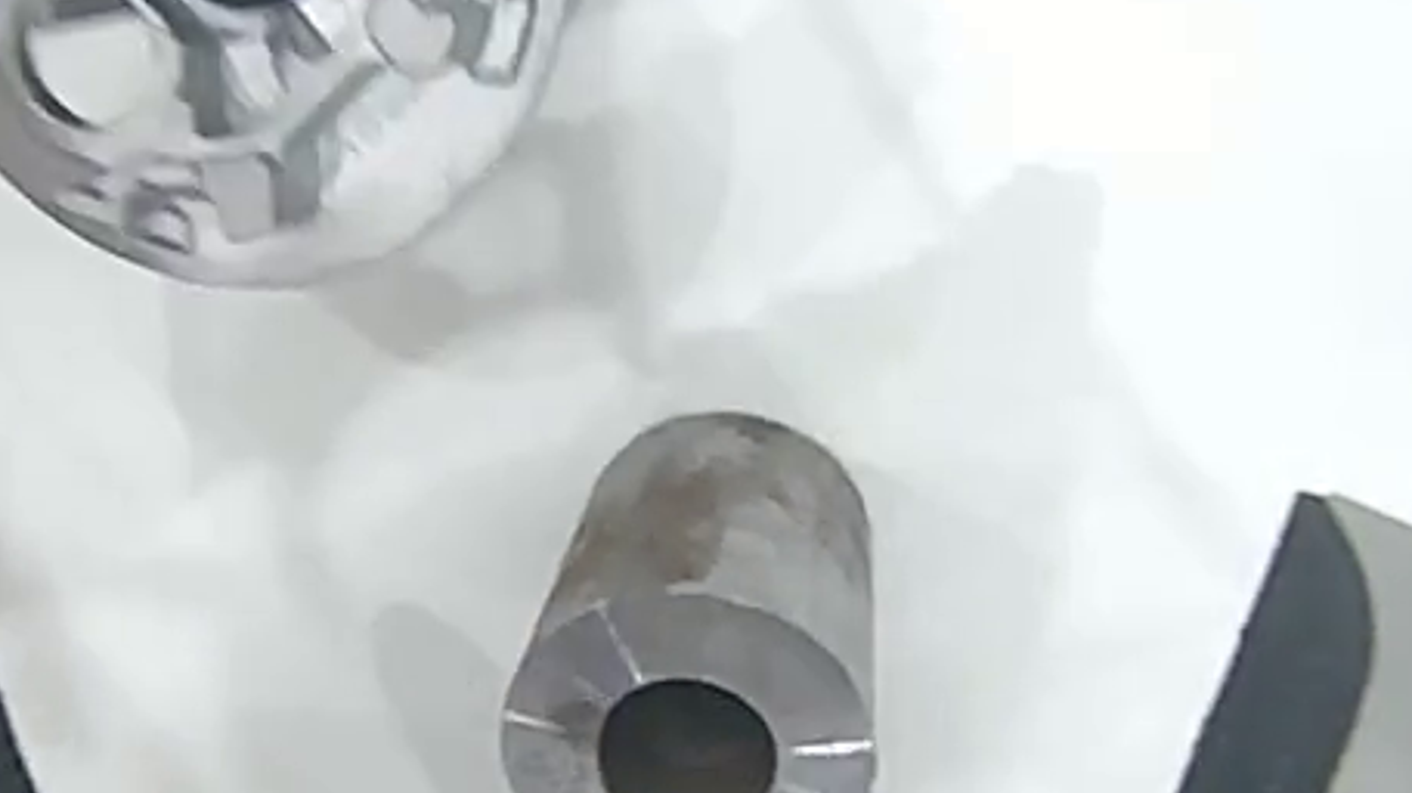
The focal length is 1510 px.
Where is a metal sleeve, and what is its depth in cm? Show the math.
Location: (723, 605)
Endpoints: (521, 661), (874, 661)
Size in the image = 874 - 521 = 353 px
Real size ≈ 3.5 cm
Distance = focal length * real size / size in the image = 1510 * 3.5 / 353 = 15.0 cm
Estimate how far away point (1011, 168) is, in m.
0.172
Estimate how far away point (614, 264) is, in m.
0.182
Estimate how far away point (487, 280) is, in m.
0.185
